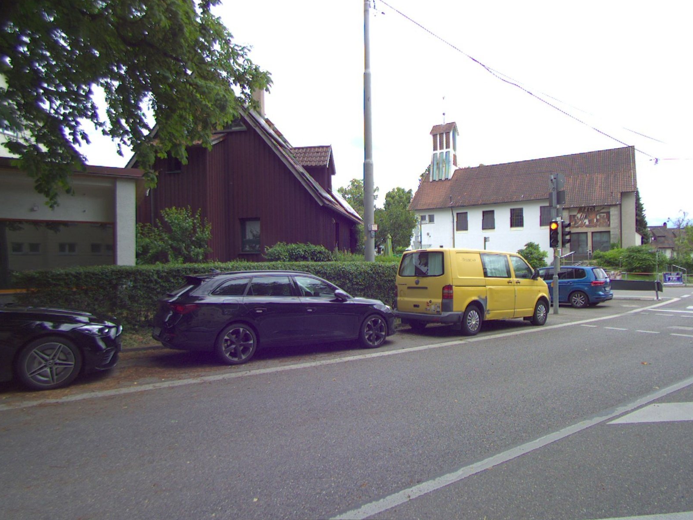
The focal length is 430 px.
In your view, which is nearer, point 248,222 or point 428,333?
point 428,333

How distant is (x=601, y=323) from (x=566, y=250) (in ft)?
125

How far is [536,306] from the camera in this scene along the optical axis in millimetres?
11490

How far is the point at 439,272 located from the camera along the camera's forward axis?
9450mm

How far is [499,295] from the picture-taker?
10.4 metres

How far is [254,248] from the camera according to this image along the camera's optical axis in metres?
17.3

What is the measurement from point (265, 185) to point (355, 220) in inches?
274

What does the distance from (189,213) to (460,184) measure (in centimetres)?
4560

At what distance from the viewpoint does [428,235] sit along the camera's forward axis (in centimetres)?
5593

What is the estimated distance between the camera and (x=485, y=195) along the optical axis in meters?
51.7

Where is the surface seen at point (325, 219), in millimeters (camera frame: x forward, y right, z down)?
(17714, -874, -1604)

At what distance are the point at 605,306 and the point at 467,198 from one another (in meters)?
38.7

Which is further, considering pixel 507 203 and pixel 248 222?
pixel 507 203

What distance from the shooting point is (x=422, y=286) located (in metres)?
9.78

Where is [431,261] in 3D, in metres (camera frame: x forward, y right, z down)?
(9.86, 1.95, 0.04)

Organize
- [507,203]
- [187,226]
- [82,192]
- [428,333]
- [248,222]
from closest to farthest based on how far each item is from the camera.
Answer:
[428,333] → [82,192] → [187,226] → [248,222] → [507,203]

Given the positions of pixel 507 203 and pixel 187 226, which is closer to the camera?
pixel 187 226

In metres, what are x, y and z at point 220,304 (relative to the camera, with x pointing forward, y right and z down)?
(6.54, -1.93, 0.65)

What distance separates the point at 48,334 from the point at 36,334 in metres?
0.25

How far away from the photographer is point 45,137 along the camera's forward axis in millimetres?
7970

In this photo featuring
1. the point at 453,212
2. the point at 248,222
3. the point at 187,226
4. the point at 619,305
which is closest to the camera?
the point at 187,226

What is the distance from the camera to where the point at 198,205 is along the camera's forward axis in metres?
16.0

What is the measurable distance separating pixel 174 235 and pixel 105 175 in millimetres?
3124
